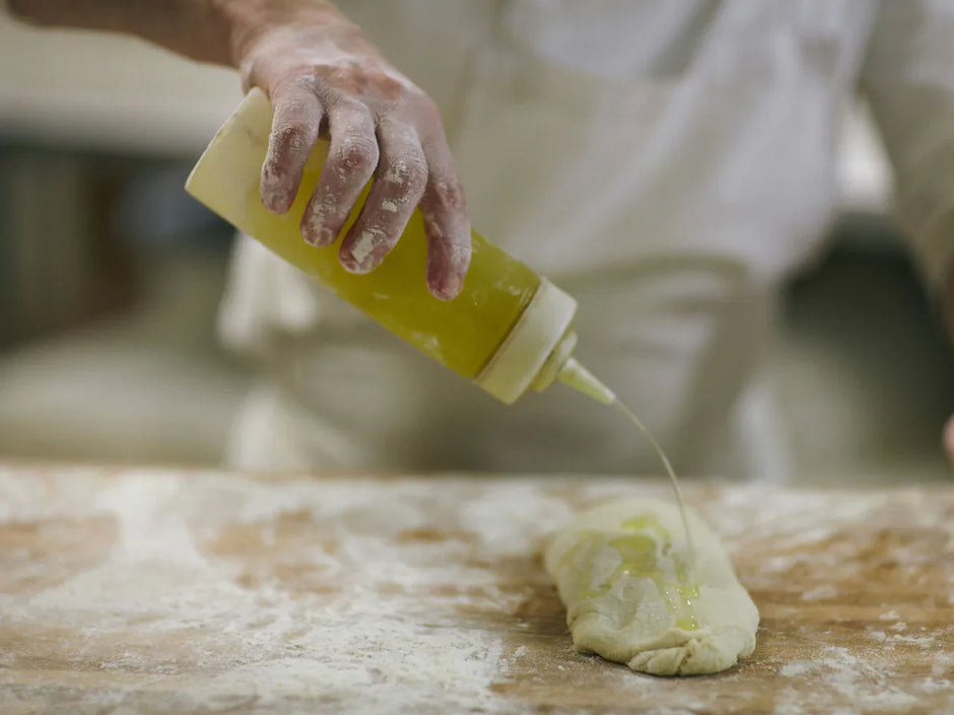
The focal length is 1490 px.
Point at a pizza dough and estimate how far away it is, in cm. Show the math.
Pixel: (650, 591)
Opposite edges: (558, 535), (750, 651)
Size in the image = √((750 − 558)² + (651 − 535)²) = 224 px
Actual size ≈ 11.7 cm
Depth = focal length × actual size / size in the image = 1490 × 11.7 / 224 = 77.8 cm
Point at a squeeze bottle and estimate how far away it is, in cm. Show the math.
Pixel: (398, 295)
Opposite edges: (203, 154), (612, 399)
Size in the image = √((612 − 203)² + (399 − 154)²) = 477 px
Actual size ≈ 23.8 cm
Depth = focal length × actual size / size in the image = 1490 × 23.8 / 477 = 74.3 cm
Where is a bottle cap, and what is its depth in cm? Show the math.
Pixel: (528, 343)
Opposite edges: (493, 396), (562, 291)
Size in the image = √((562 − 493)² + (396 − 291)²) = 126 px
Actual size ≈ 6.3 cm
Depth = focal length × actual size / size in the image = 1490 × 6.3 / 126 = 74.5 cm
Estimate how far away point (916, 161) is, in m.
1.08
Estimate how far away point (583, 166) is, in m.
0.97
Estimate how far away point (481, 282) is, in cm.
74.4
